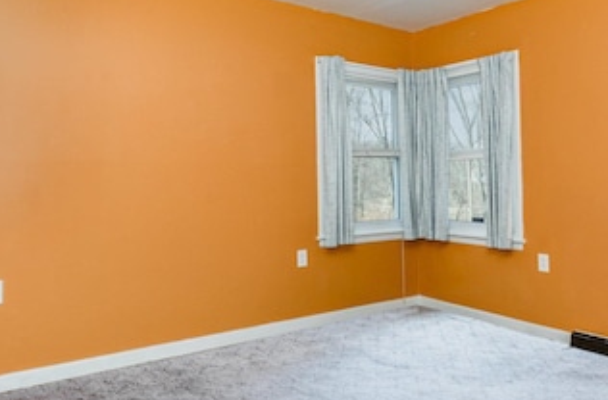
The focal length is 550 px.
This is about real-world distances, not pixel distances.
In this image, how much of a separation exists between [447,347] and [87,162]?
230 centimetres

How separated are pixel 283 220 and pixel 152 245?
875 mm

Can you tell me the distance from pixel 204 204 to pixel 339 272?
1120 millimetres

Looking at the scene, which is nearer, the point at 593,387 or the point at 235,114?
the point at 593,387

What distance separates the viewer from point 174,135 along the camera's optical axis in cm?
332

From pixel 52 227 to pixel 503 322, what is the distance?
2.82m

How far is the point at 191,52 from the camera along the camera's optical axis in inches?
133

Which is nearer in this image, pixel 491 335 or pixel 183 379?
pixel 183 379

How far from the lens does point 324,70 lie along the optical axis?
382cm

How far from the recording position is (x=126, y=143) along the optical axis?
3163mm

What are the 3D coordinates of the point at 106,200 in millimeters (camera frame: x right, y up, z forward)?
(-1054, -2, 3107)

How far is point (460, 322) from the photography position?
12.4ft

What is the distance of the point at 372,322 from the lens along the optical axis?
388 cm

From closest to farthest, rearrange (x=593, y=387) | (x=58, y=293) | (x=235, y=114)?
(x=593, y=387) → (x=58, y=293) → (x=235, y=114)

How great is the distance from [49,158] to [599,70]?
3.06m

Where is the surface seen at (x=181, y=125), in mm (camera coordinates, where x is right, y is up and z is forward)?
(-711, 445, 3346)

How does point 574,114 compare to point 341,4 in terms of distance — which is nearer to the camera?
point 574,114

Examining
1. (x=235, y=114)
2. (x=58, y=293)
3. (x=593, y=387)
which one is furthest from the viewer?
(x=235, y=114)

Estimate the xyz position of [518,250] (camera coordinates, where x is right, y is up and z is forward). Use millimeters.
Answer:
(1447, -341, 3546)

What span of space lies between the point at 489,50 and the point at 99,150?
259 centimetres

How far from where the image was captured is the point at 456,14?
12.6 feet

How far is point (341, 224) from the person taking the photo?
3851 millimetres

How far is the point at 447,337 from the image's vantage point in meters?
3.45
